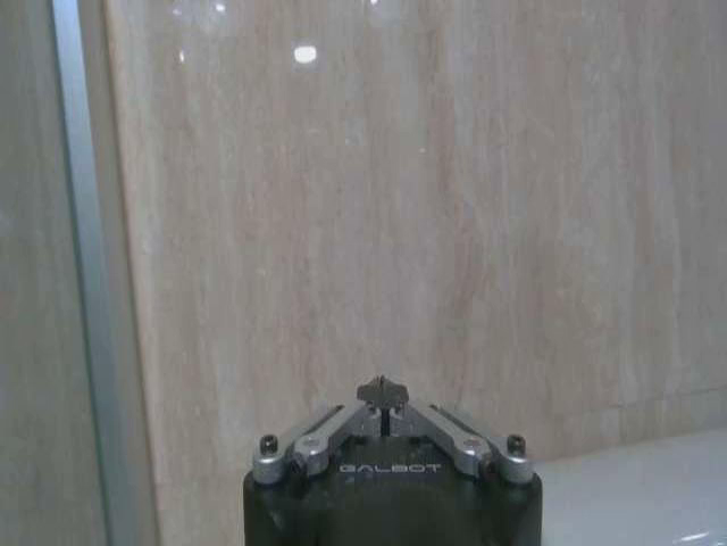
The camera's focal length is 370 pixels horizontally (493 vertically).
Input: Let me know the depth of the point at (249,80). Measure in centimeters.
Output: Roughly 40.7cm from the viewpoint.
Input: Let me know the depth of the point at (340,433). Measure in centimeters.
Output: Roughly 12.5cm from the viewpoint.
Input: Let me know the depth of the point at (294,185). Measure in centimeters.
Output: Roughly 41.1cm from the viewpoint.
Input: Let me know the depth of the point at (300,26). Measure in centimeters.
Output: Roughly 41.4cm from the viewpoint.
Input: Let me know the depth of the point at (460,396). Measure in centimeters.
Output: Roughly 45.2cm from the viewpoint.
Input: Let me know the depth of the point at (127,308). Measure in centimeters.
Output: Roughly 38.8cm from the viewpoint.
